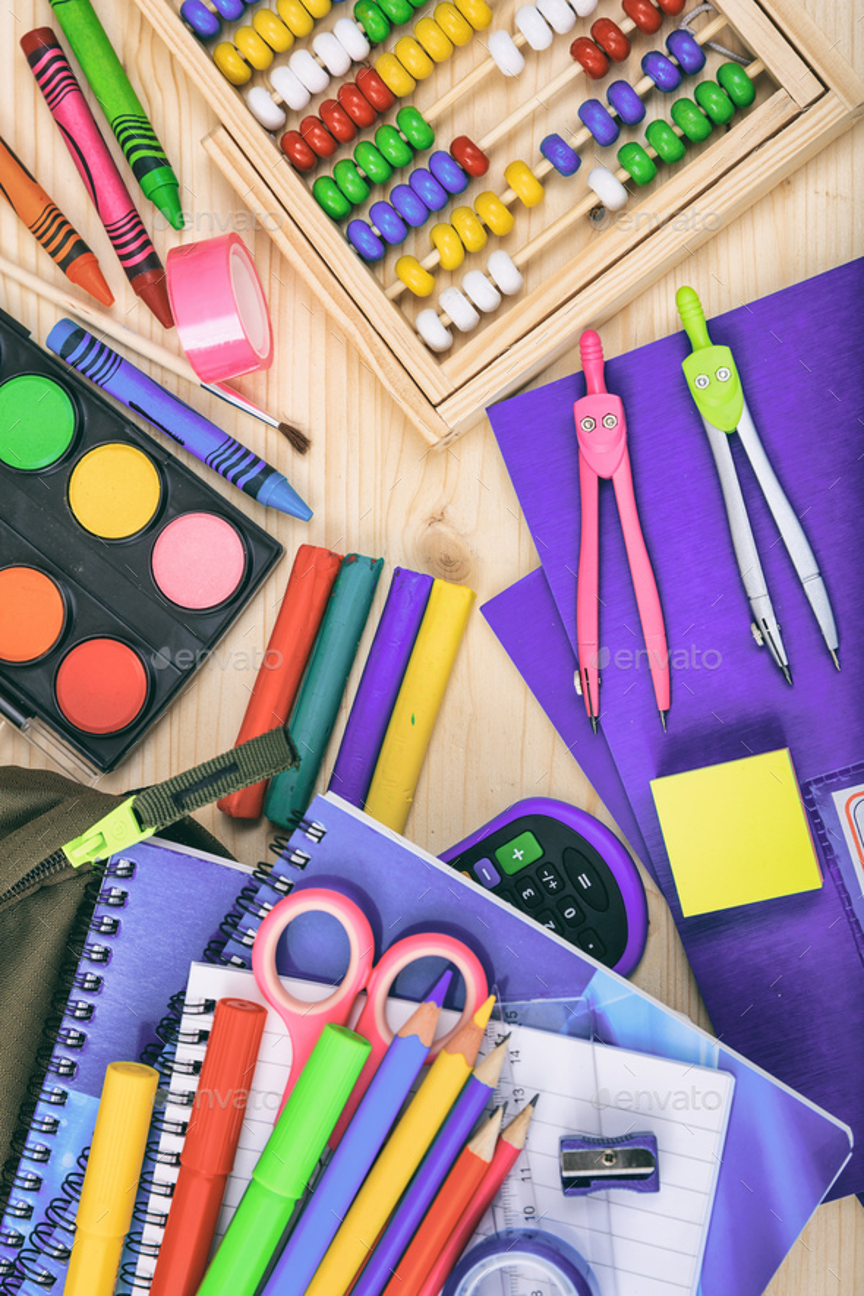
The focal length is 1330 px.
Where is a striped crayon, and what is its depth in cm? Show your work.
Pixel: (97, 170)
Opposite edges: (32, 32), (170, 325)
Apparent size = sqrt((170 - 32)^2 + (325 - 32)^2) = 324 px
Physical size ≈ 10.7 cm
Depth = focal length * physical size / apparent size = 1330 * 10.7 / 324 = 43.9 cm
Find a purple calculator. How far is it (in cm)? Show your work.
Pixel: (563, 877)
Opposite edges: (485, 825), (646, 936)
Apparent size = sqrt((646 - 485)^2 + (936 - 825)^2) = 196 px
Physical size ≈ 6.0 cm
Depth = focal length * physical size / apparent size = 1330 * 6.0 / 196 = 40.7 cm
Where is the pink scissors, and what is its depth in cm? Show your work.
Pixel: (352, 981)
Opposite edges: (255, 976), (486, 987)
Apparent size = sqrt((486 - 255)^2 + (987 - 976)^2) = 231 px
Physical size ≈ 6.4 cm
Depth = focal length * physical size / apparent size = 1330 * 6.4 / 231 = 36.8 cm
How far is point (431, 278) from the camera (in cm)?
42.3
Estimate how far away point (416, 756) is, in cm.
42.6
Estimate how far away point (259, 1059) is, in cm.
36.9
